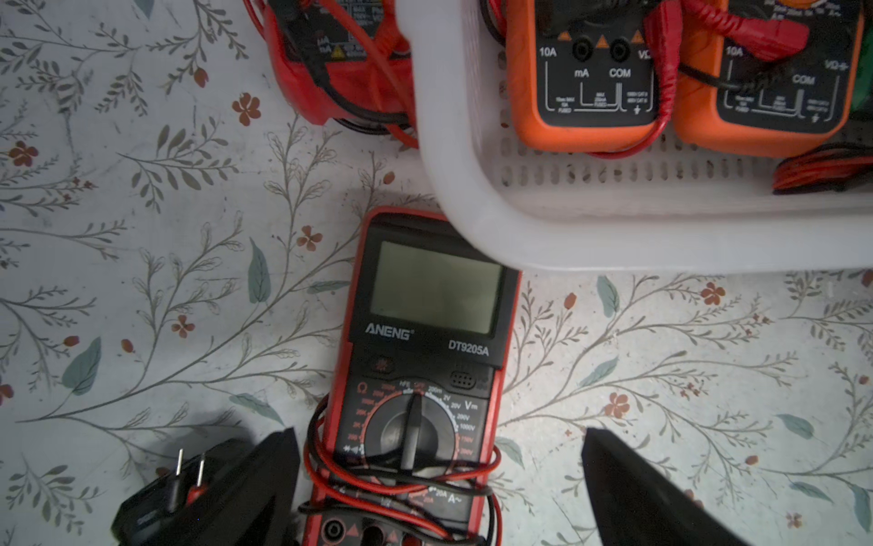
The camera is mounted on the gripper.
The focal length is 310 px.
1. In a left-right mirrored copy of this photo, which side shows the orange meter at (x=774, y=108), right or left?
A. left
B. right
A
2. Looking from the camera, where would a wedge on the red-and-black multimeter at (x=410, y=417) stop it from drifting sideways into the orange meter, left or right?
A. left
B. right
B
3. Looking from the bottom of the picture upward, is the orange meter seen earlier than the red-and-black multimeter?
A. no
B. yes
A
